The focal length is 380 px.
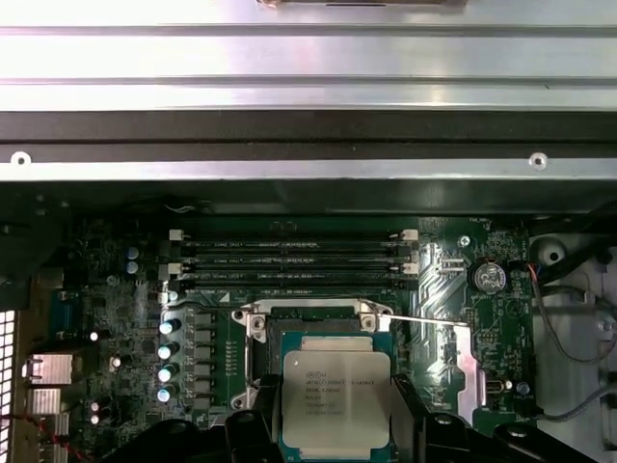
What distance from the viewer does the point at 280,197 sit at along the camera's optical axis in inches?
8.35

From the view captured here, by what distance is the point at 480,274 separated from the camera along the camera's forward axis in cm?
24.1

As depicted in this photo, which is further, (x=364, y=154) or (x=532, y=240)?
(x=532, y=240)

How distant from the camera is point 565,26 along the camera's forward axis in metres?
0.281

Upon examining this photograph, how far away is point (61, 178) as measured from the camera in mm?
100

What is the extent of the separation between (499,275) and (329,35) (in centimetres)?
20.6

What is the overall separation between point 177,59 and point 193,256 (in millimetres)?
148

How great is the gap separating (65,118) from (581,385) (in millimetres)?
322

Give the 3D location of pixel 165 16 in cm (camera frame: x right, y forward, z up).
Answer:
(-10.6, 27.8, 16.2)

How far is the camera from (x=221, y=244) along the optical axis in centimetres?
24.4

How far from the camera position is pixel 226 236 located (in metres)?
0.245

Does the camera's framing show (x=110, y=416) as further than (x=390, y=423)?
Yes

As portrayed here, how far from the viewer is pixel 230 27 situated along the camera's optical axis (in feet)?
0.913

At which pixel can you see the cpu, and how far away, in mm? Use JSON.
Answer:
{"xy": [336, 401], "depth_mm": 146}

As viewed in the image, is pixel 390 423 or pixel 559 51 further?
pixel 559 51

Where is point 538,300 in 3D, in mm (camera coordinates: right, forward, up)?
(137, 226, -38)

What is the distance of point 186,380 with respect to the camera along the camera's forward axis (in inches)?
9.39

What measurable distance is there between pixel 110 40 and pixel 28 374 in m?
0.231
